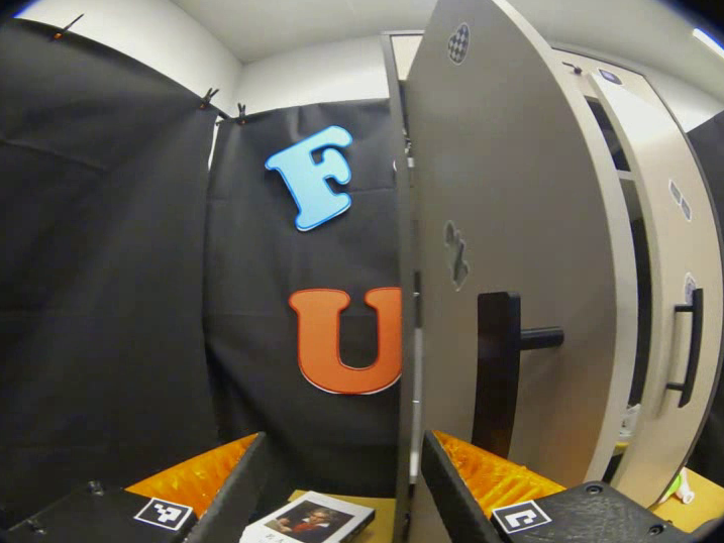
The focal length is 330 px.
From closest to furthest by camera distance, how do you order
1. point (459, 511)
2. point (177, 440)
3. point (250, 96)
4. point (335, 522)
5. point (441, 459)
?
point (459, 511)
point (441, 459)
point (335, 522)
point (177, 440)
point (250, 96)

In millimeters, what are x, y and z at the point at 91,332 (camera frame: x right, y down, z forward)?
(-578, 133, 498)

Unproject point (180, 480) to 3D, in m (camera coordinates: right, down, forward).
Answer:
(-0.063, 0.080, 0.075)

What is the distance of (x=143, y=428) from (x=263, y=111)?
1.132 metres

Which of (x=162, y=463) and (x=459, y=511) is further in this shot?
(x=162, y=463)

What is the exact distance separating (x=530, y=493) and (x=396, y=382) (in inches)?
29.49

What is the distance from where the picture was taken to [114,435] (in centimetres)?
47.4

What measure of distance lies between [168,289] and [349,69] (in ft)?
4.908

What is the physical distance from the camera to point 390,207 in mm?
862

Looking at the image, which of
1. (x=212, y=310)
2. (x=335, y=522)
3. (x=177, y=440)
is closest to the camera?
(x=335, y=522)

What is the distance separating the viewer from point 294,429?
78.0 centimetres

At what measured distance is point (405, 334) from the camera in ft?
1.047

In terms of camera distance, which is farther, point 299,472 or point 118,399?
point 299,472

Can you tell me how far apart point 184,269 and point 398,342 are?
601 millimetres

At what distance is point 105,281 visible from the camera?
0.549m

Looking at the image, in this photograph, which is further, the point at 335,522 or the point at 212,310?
the point at 212,310

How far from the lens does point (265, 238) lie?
86.8cm

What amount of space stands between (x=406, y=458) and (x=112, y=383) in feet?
2.110

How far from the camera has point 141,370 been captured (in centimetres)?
59.4

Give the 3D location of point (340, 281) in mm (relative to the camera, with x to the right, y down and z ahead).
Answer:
(-55, 28, 839)

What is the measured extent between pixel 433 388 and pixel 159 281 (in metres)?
0.699

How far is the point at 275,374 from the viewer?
0.804m

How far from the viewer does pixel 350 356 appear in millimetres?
800
